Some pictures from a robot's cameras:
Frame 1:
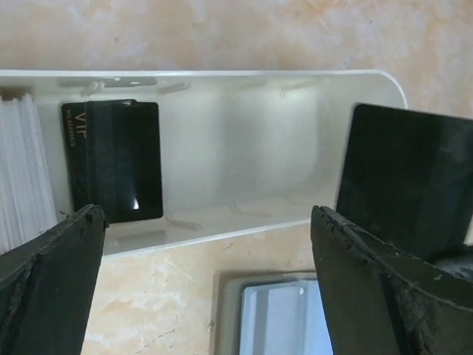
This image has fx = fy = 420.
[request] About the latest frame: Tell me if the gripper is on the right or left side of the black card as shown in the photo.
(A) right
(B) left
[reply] A
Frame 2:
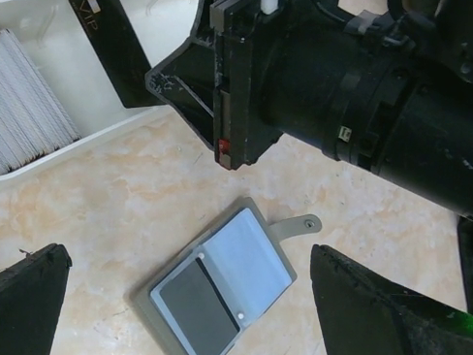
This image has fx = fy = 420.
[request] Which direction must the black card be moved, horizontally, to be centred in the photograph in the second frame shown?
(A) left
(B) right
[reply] B
